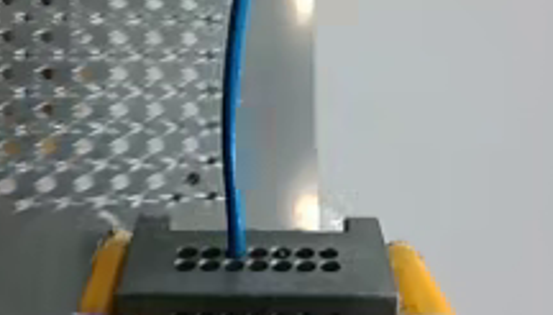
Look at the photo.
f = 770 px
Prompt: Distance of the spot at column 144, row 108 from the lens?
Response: approximately 42.5 cm

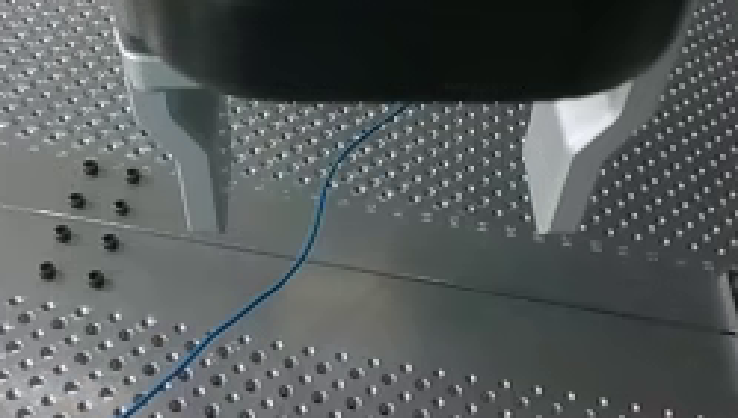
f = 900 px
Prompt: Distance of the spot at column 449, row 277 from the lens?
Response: approximately 60.4 cm

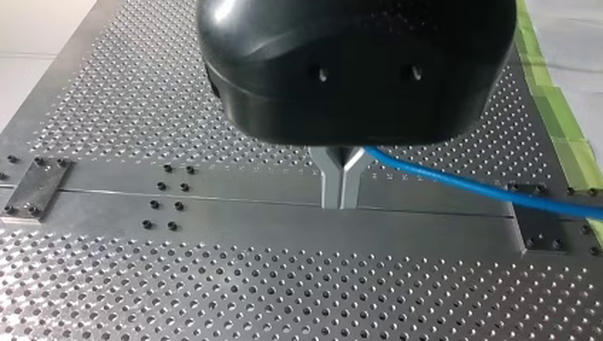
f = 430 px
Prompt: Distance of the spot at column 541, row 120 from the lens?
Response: approximately 64.9 cm

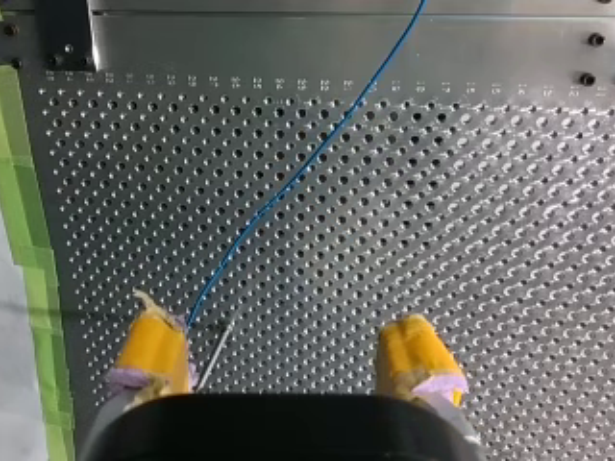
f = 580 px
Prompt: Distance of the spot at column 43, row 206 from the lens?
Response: approximately 59.7 cm

